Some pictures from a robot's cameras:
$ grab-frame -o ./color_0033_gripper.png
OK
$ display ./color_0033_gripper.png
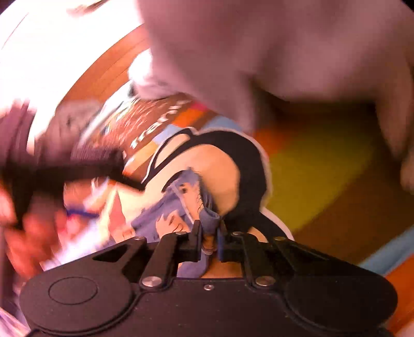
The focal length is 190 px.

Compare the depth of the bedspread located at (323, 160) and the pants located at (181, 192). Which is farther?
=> The pants.
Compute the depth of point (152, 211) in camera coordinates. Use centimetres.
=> Approx. 26.8 cm.
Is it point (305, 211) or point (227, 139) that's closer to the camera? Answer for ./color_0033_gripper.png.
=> Point (305, 211).
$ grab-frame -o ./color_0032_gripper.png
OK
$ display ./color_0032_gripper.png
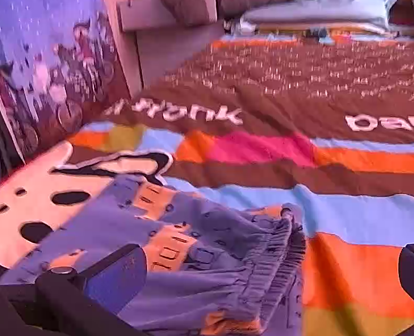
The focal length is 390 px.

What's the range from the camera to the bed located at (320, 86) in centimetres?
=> Approx. 79.3 cm.
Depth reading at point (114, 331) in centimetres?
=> Approx. 6.8 cm.
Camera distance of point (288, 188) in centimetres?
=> Approx. 43.6 cm.
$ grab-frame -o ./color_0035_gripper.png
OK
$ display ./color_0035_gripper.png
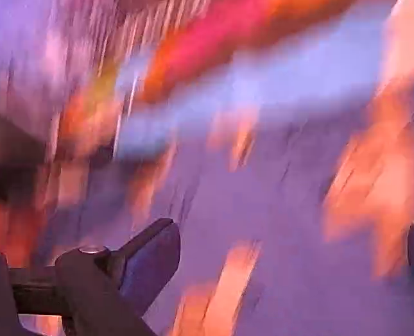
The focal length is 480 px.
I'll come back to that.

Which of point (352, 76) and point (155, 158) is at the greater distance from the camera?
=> Point (155, 158).
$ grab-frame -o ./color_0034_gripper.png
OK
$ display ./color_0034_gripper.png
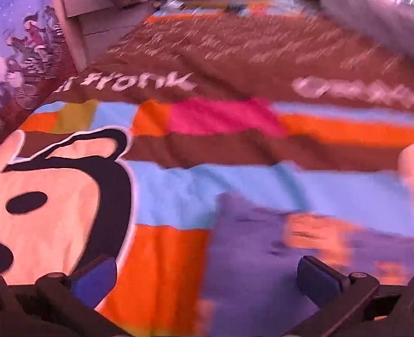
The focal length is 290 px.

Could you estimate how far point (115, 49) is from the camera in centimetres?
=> Approx. 67.7 cm.
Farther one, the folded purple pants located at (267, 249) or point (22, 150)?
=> Point (22, 150).
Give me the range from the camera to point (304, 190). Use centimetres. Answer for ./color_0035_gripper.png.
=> Approx. 23.2 cm.
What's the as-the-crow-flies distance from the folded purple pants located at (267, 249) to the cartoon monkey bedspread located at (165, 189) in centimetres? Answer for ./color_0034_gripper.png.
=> Approx. 13.0 cm.
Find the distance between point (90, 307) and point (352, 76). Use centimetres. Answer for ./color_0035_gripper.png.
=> Approx. 23.0 cm.
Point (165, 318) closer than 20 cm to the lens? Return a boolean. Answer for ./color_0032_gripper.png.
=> False
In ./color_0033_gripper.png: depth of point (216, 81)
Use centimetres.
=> Approx. 14.5 cm.
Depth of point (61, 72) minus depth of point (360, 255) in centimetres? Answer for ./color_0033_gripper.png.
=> Approx. 118.8 cm.
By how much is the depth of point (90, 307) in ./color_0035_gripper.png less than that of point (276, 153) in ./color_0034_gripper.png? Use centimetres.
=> 23.8 cm.
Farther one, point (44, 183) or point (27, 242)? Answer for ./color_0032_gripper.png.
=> Point (44, 183).
